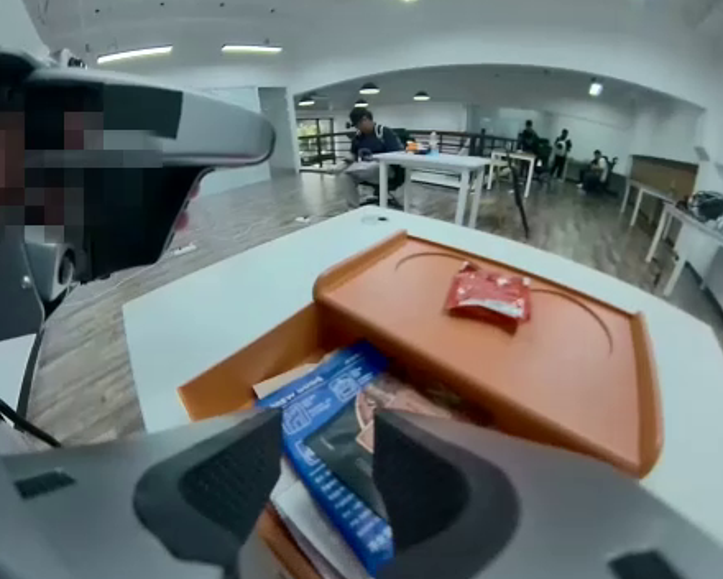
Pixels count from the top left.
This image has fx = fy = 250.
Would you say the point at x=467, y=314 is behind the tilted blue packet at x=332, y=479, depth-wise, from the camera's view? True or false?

true

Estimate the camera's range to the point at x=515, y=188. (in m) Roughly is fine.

~2.29 meters

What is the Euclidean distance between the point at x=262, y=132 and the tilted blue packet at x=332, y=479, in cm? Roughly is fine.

~17 centimeters

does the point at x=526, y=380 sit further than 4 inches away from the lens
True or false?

true

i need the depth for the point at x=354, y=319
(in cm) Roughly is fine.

~17 centimeters

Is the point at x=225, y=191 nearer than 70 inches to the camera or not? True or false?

false

